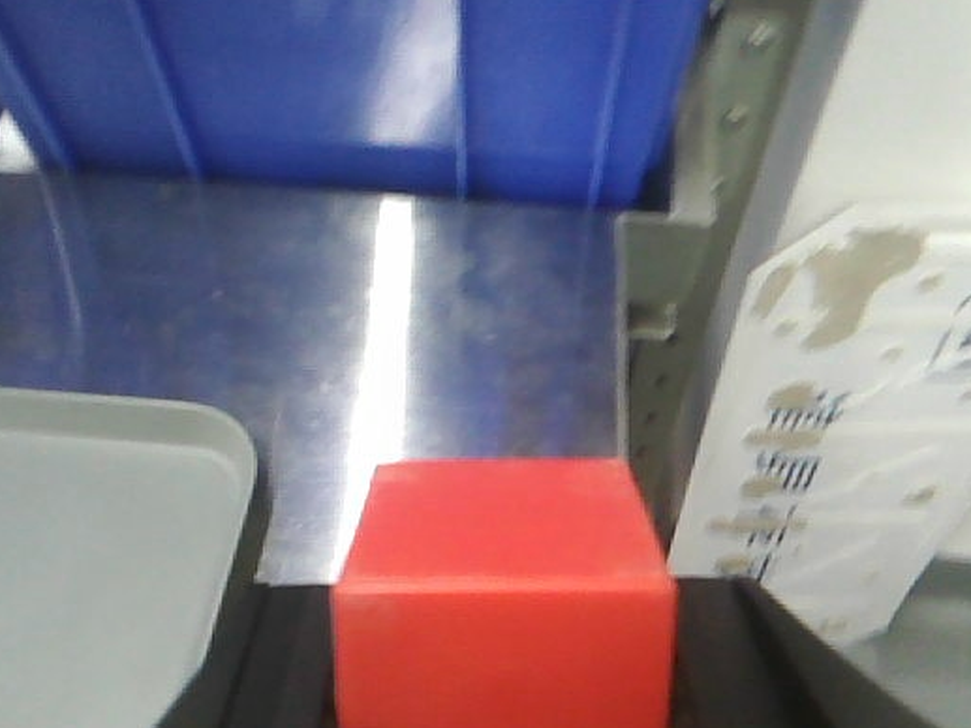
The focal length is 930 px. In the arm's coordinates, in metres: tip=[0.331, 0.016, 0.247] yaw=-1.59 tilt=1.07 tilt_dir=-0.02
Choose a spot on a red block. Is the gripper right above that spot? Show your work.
Red block: pixel (504, 650)
Spot straight below the gripper: (497, 626)
Gap right in the image ≈ 0.000 m
Gap up in the image ≈ -0.014 m
Image right, in the arm's axes = (cos(yaw), sin(yaw)) = (cos(-1.59), sin(-1.59)) = (-0.019, -1.000)
Image up, in the arm's axes = (-sin(yaw), cos(yaw)) = (1.000, -0.019)
Move = gap right · image right + gap up · image up = 0.000 · (-0.019, -1.000) + (-0.014) · (1.000, -0.019) = (-0.014, 0.000) m
New position = tip + move = (0.331, 0.016) + (-0.014, 0.000) = (0.317, 0.016) m
Length of the move = √((-0.014)² + 0.000²) = 0.014 m
Lined up (within 0.02 m)? 0.014 < 0.02, so yes
